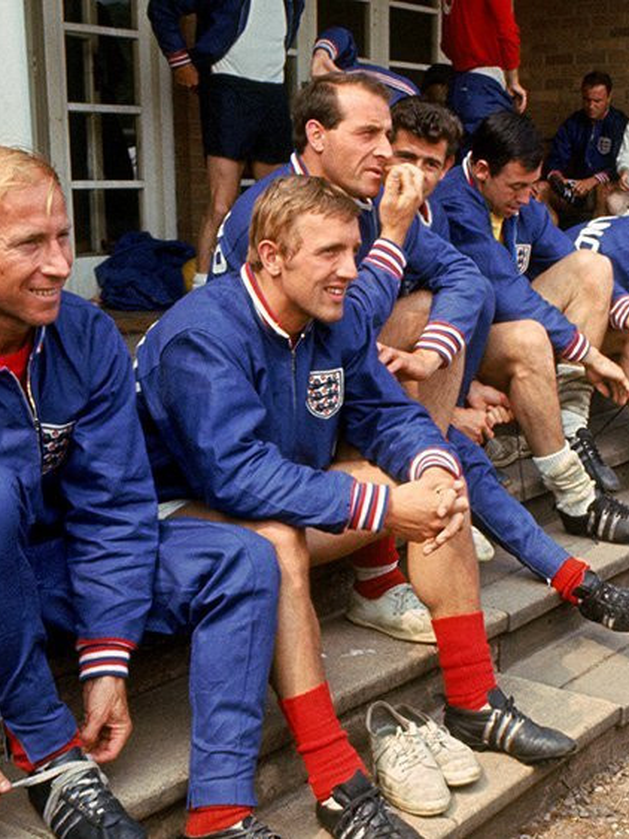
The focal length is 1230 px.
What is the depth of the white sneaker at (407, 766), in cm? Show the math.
Edges: (375, 702), (433, 817)
True size parallel to the image plane ≈ 24.9 cm
Size in pixels = √((433 − 375)² + (817 − 702)²) = 129 px
Distance = focal length × true size / size in pixels = 1230 × 24.9 / 129 = 237.4 cm
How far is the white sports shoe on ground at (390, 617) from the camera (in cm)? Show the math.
Edges: (346, 613), (435, 633)
True size parallel to the image plane ≈ 21.0 cm
Size in pixels = √((435 − 346)² + (633 − 613)²) = 91 px
Distance = focal length × true size / size in pixels = 1230 × 21.0 / 91 = 283.8 cm
